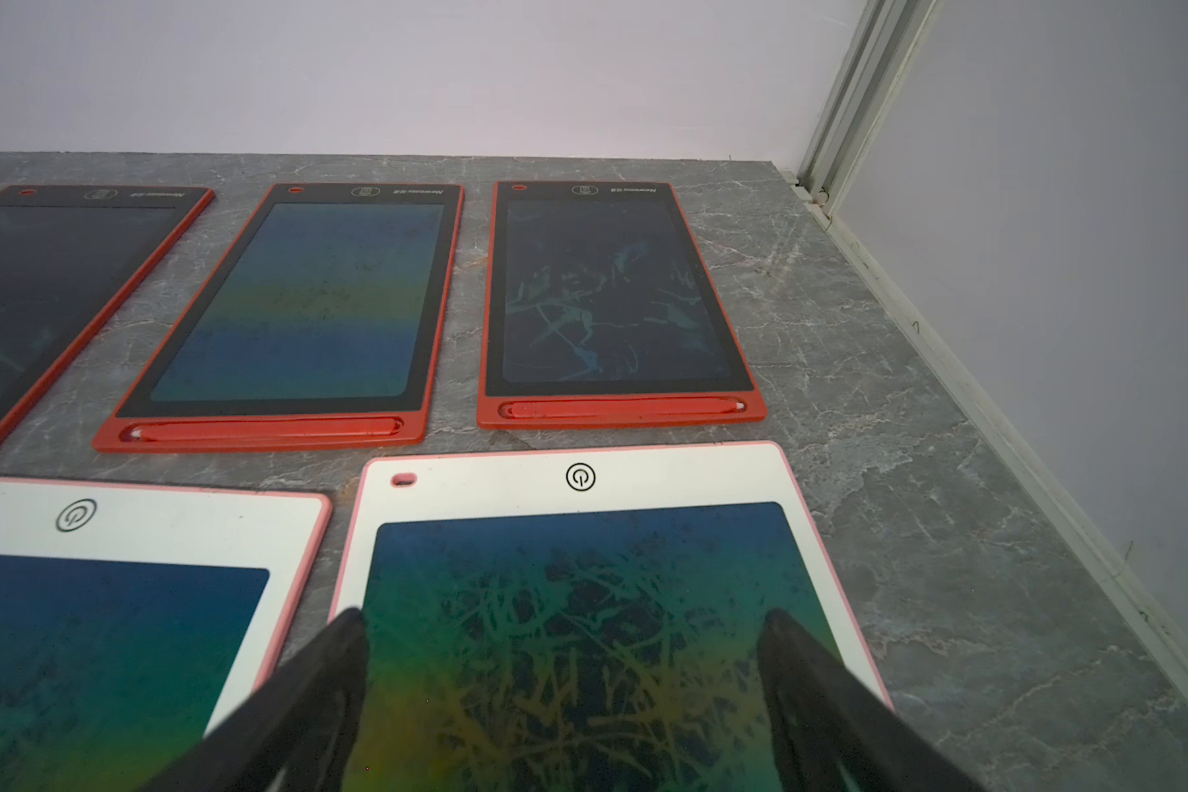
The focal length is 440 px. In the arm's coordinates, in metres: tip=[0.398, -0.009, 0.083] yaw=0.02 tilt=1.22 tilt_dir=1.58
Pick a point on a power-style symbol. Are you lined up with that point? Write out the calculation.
Power-style symbol: pixel (578, 476)
Where the gripper would land if lowered straight down: (557, 705)
Gap right in the image ≈ 0.010 m
Gap up in the image ≈ 0.079 m
Image right, in the arm's axes = (cos(yaw), sin(yaw)) = (cos(0.02), sin(0.02)) = (1.000, 0.020)
Image up, in the arm's axes = (-sin(yaw), cos(yaw)) = (-0.020, 1.000)
Move = gap right · image right + gap up · image up = 0.010 · (1.000, 0.020) + 0.079 · (-0.020, 1.000) = (0.008, 0.079) m
New position = tip + move = (0.398, -0.009) + (0.008, 0.079) = (0.406, 0.070) m
Distance to move = √(0.008² + 0.079²) = 0.079 m
Lined up (within 0.02 m)? 0.079 ≥ 0.02, so no
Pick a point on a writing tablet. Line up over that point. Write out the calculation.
Writing tablet: pixel (292, 361)
Where the gripper would land if lowered straight down: (557, 705)
Gap right in the image ≈ -0.140 m
Gap up in the image ≈ 0.140 m
Image right, in the arm's axes = (cos(yaw), sin(yaw)) = (cos(0.02), sin(0.02)) = (1.000, 0.020)
Image up, in the arm's axes = (-sin(yaw), cos(yaw)) = (-0.020, 1.000)
Move = gap right · image right + gap up · image up = -0.140 · (1.000, 0.020) + 0.140 · (-0.020, 1.000) = (-0.143, 0.137) m
New position = tip + move = (0.398, -0.009) + (-0.143, 0.137) = (0.255, 0.128) m
Distance to move = √((-0.143)² + 0.137²) = 0.198 m
Lined up to begin with (within 0.02 m)? 0.198 ≥ 0.02, so no
